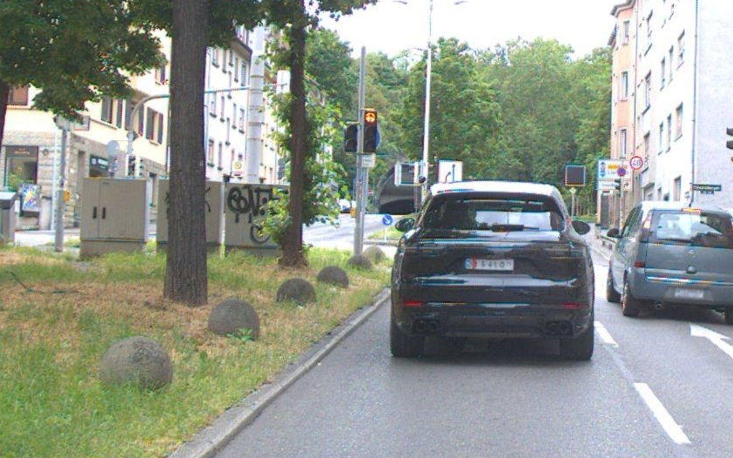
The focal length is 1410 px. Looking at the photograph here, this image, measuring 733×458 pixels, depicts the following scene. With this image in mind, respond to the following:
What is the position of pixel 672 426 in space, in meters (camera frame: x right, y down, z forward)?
(2.10, 1.30, 9.54)

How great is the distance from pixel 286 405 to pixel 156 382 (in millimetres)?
1247

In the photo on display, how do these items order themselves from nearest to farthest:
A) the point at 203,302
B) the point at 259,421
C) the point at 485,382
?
the point at 259,421 < the point at 485,382 < the point at 203,302

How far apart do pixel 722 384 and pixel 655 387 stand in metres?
1.02

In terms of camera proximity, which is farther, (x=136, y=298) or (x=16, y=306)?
(x=136, y=298)

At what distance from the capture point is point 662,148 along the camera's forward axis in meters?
61.0

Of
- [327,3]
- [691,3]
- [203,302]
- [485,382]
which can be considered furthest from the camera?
[691,3]

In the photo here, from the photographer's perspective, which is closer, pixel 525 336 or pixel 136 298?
pixel 525 336

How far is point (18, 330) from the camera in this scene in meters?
11.9

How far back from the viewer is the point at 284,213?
25.8m

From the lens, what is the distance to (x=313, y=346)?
1365 cm

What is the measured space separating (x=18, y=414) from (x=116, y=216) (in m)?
18.1

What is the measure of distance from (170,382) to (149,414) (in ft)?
2.72

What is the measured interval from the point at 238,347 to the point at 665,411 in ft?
13.2

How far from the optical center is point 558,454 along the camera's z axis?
8446 millimetres

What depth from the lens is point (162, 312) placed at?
563 inches

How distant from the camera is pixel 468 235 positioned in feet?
42.4

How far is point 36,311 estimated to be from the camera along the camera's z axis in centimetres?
1338

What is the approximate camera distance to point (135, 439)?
8.16 meters

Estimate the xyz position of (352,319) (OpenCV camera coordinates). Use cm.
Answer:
(-16, 101, 1674)

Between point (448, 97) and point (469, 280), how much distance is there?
202ft

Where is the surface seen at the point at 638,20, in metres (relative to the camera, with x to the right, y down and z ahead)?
(14.21, -10.41, 72.50)

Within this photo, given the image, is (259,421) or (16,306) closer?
(259,421)
